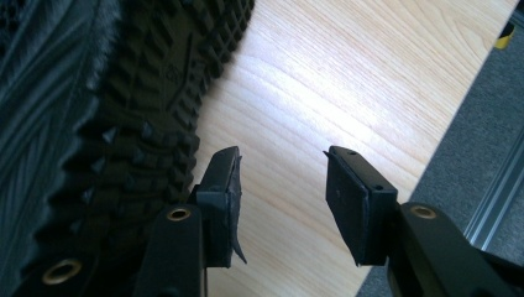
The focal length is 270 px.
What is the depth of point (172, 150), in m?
0.124
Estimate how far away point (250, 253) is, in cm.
15.6
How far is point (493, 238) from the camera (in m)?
0.826
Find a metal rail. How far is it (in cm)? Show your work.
Pixel: (501, 199)
Edges: (492, 182), (513, 194)
Size in the image = √((513 − 492)² + (194 − 182)²) = 24 px
Real size ≈ 8.0 cm
Depth = focal length × real size / size in the image = 270 × 8.0 / 24 = 90.0 cm
